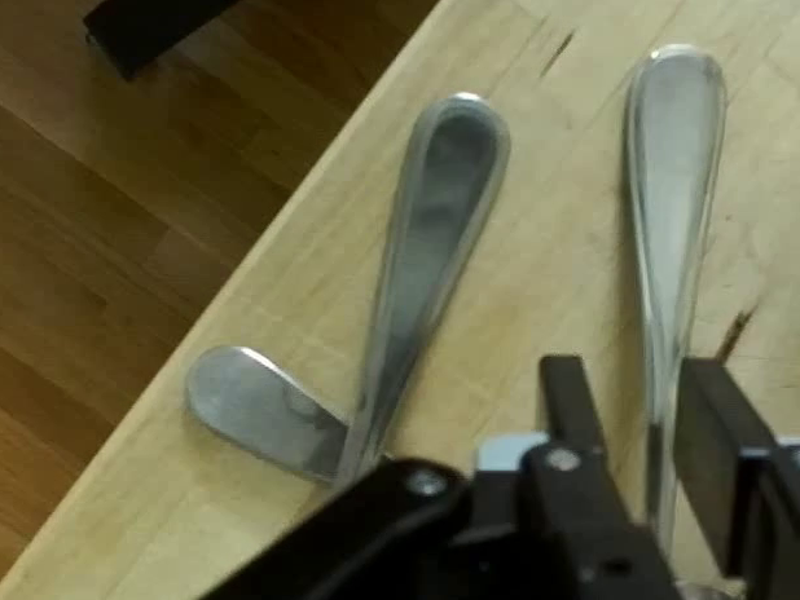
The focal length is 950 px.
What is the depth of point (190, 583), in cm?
22.3
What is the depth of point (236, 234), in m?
1.102
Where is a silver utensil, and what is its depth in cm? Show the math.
Pixel: (675, 100)
Endpoints: (646, 469), (681, 46)
Apparent size = √((681 - 646)² + (469 - 46)²) = 424 px
Actual size ≈ 10.1 cm
Distance from the camera = focal length × actual size / apparent size = 950 × 10.1 / 424 = 22.6 cm
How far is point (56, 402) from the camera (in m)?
1.105
